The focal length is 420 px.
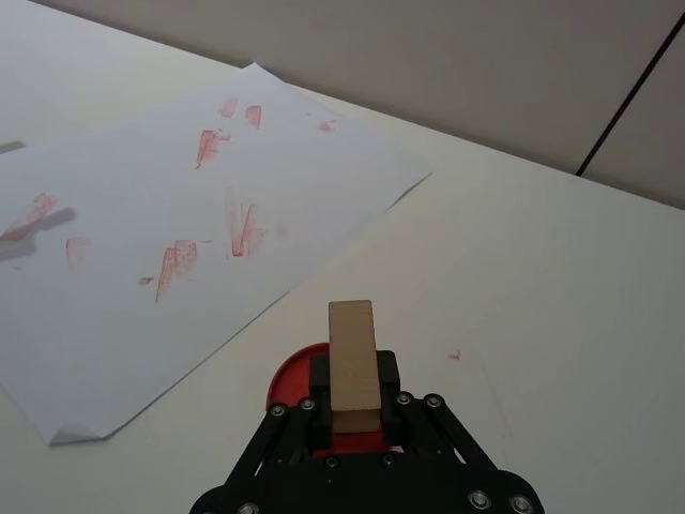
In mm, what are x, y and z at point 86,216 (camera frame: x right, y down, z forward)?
(-162, -25, 262)

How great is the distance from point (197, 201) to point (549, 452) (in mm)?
256

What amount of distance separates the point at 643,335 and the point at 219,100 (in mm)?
370

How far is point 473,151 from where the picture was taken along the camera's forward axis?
14.47 inches

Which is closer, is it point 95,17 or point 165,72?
point 165,72

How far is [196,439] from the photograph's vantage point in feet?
0.620

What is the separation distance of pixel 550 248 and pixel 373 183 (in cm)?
13.9

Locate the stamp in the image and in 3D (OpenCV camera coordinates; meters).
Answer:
[352,352], at (0.003, 0.036, 0.159)

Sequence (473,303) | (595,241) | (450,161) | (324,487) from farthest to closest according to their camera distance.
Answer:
(450,161) → (595,241) → (473,303) → (324,487)

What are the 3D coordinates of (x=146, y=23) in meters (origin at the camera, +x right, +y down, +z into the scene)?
(-0.200, -0.235, 0.418)

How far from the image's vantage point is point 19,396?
191 mm

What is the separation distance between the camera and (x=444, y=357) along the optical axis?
238 mm

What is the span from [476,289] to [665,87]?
22.7 centimetres

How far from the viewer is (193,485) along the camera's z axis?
0.176 metres

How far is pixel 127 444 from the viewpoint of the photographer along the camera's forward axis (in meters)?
0.184

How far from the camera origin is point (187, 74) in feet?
1.268

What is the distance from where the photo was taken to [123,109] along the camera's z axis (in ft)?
1.099

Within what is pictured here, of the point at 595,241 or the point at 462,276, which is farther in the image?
the point at 595,241
